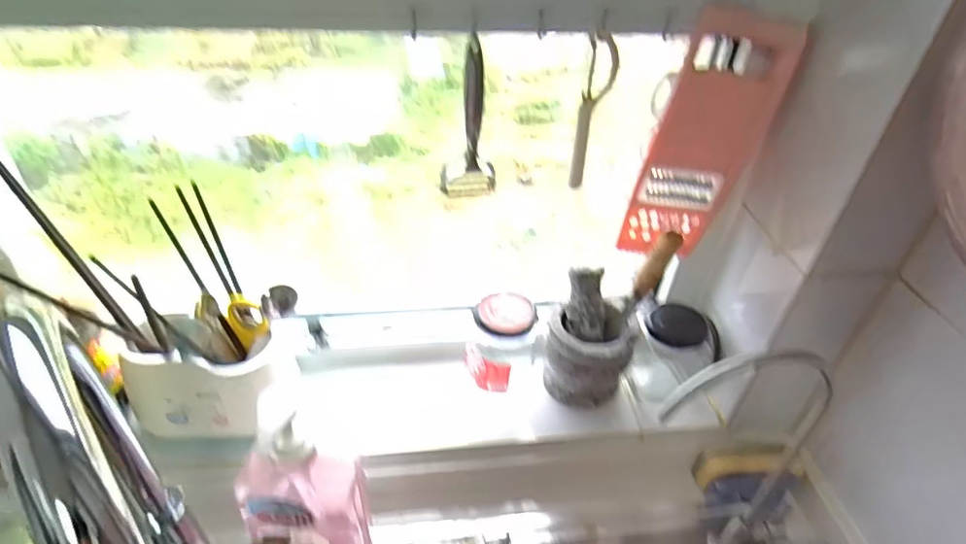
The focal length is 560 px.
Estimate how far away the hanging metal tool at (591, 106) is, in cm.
52.5
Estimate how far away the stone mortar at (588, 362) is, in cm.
66.5
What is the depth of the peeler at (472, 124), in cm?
51.4
